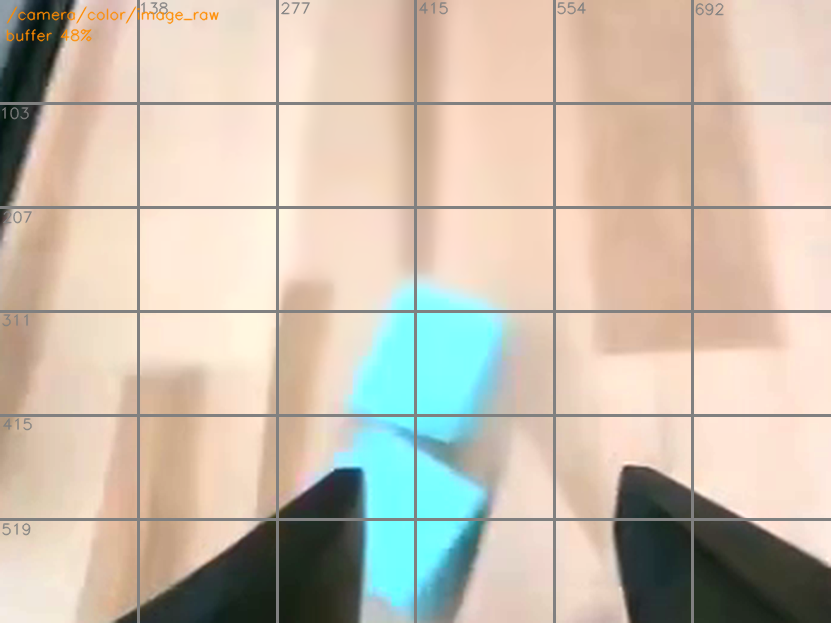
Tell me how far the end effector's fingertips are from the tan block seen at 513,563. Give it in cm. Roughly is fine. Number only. 6
